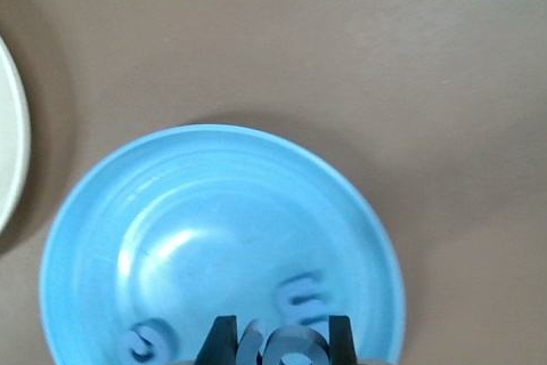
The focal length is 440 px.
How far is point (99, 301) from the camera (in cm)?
26.1
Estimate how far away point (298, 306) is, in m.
0.252
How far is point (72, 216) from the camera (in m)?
0.244
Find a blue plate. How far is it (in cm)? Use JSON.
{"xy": [199, 222], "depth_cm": 25.6}
